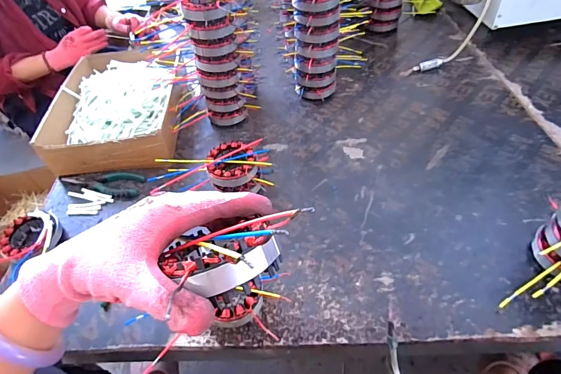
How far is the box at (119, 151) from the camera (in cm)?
76.9
